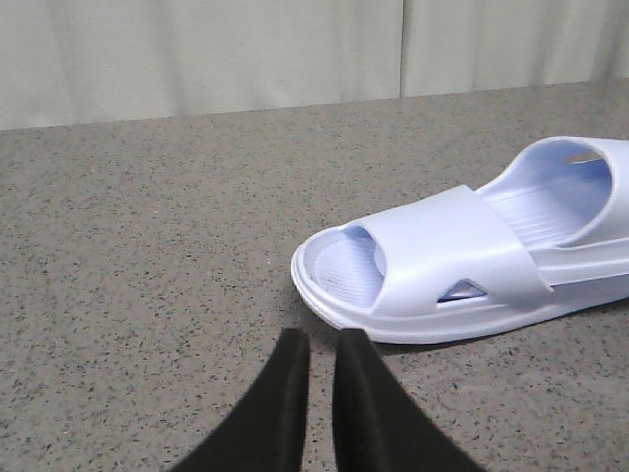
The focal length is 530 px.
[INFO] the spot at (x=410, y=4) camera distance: 557 mm
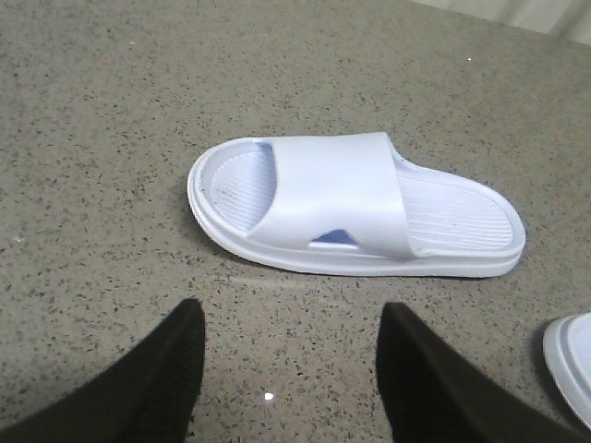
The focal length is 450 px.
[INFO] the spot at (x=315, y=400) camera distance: 241 mm
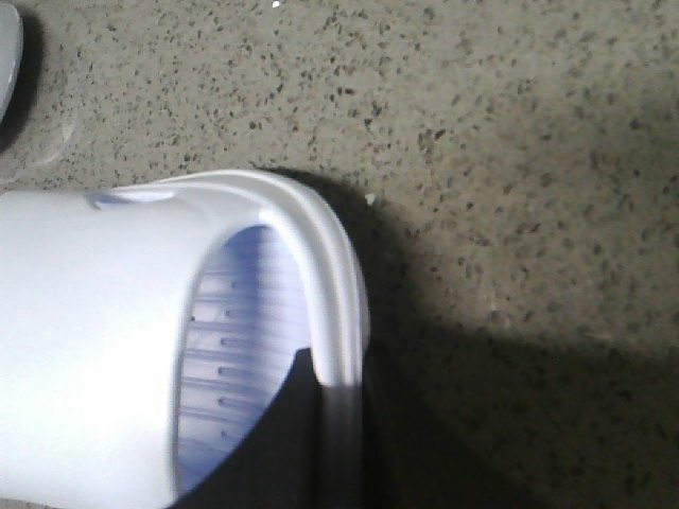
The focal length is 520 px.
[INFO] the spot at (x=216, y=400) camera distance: 143 mm
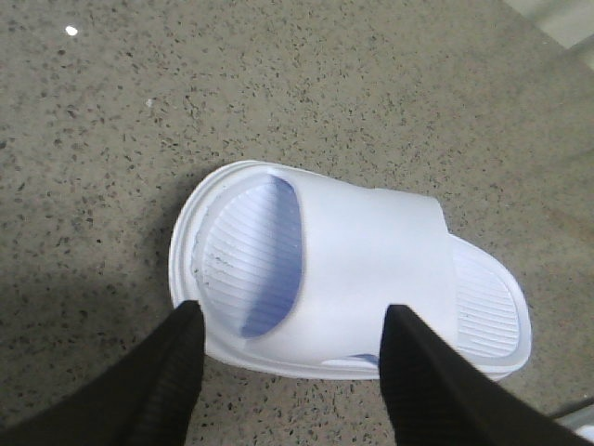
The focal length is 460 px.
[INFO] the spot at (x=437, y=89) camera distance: 366 mm
